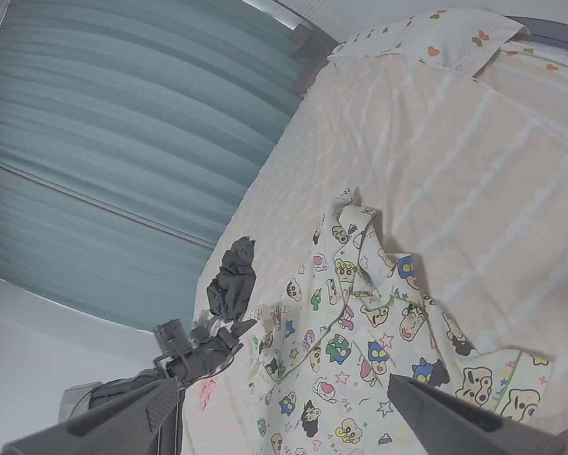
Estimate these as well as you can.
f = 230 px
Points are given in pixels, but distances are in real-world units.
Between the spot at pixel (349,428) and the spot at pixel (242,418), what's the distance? ~16 inches
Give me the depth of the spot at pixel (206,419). ~26 inches
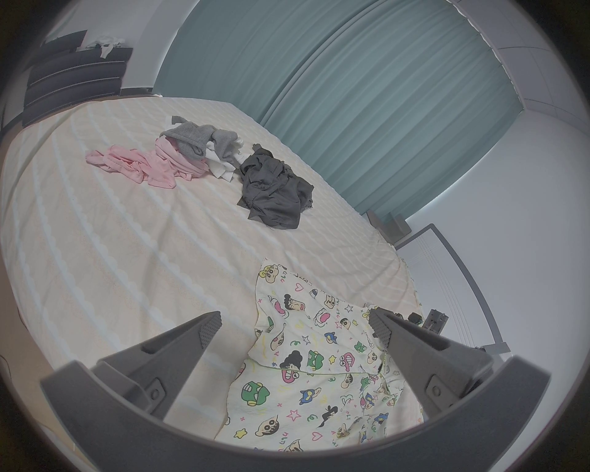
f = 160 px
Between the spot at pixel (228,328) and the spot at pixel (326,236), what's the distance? ~20 inches
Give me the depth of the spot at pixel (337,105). ~42 inches
